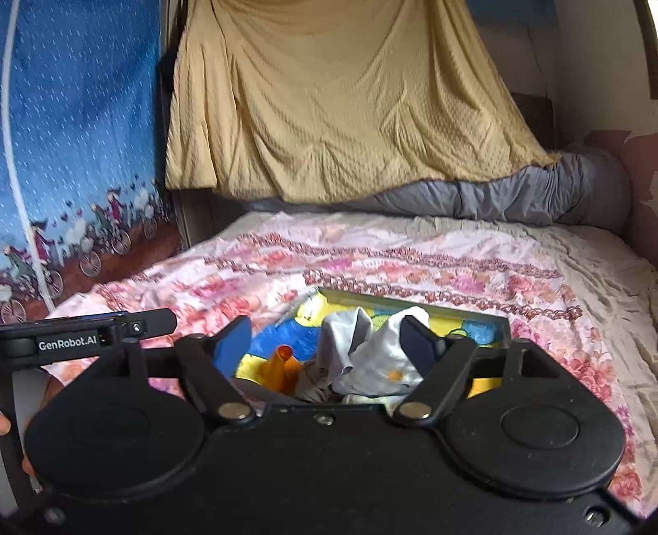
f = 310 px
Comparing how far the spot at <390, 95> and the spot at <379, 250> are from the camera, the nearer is the spot at <379, 250>.
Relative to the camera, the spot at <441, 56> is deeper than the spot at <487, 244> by 18 inches.
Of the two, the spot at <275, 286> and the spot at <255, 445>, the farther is the spot at <275, 286>.
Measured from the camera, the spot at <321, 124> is 46 inches away.
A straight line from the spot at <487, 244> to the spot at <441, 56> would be 42 inches long.
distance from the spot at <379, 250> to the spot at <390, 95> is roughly 36 inches
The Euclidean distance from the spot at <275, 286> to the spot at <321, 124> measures 35 inches.
